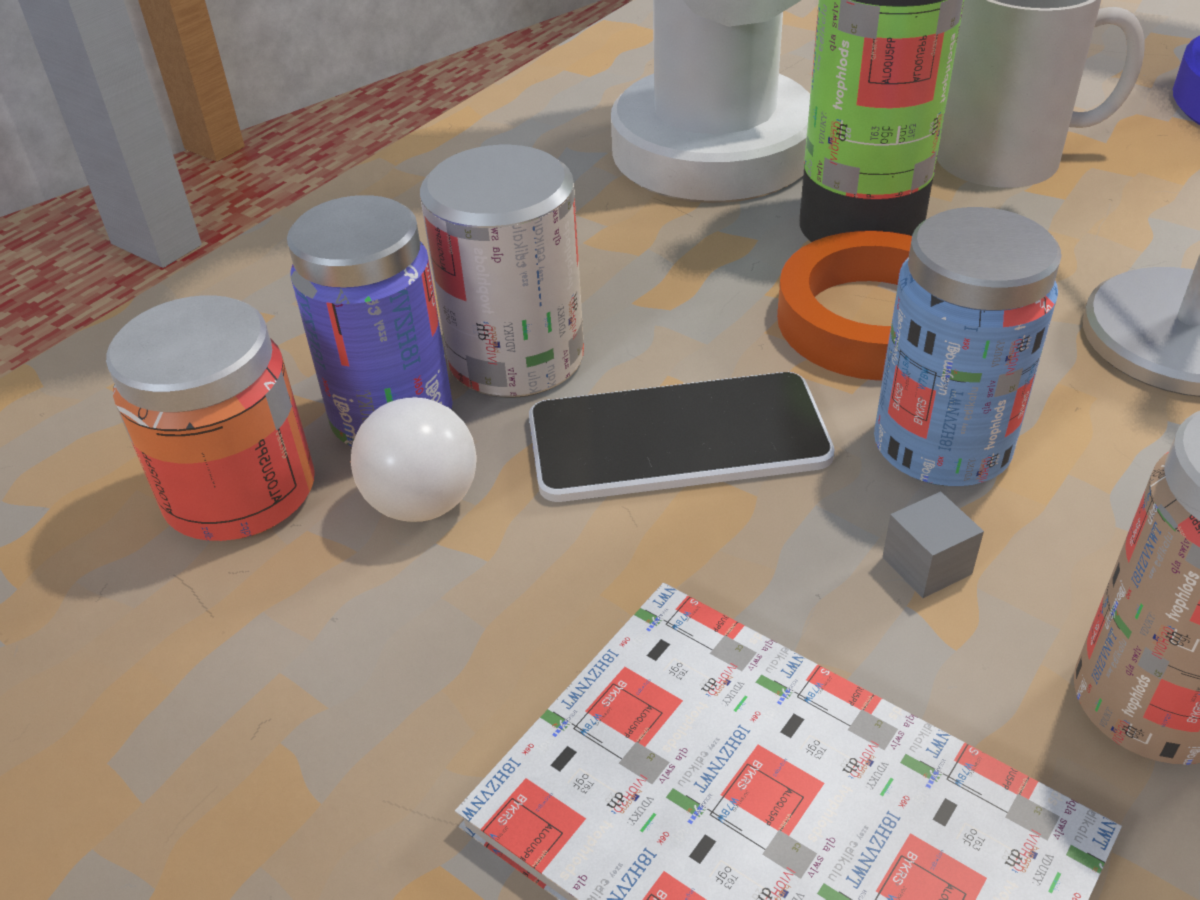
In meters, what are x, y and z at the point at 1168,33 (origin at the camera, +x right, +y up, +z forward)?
(0.444, 0.325, 0.895)

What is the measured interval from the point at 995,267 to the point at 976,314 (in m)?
0.020

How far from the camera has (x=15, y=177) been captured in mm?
2540

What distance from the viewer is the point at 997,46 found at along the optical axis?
681 millimetres

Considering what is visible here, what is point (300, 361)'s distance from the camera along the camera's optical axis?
0.630 m

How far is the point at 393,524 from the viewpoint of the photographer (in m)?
0.535

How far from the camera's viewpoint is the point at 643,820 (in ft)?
1.332

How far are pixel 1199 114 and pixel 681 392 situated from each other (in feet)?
1.503

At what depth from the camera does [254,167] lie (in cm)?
268.4

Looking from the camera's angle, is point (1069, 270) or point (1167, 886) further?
point (1069, 270)

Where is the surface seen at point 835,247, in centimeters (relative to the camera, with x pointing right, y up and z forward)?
(13.3, 11.5, 64.9)

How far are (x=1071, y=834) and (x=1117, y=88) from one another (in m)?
0.516

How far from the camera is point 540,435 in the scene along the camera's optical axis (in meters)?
0.565

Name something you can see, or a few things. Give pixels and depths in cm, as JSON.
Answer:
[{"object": "ball", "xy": [413, 459], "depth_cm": 49.8}, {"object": "mug", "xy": [1025, 86], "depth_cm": 68.9}]

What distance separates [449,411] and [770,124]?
34.0cm

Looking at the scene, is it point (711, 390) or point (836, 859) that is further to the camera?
point (711, 390)

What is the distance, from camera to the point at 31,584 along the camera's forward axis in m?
0.517

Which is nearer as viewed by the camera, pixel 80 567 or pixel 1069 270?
pixel 80 567
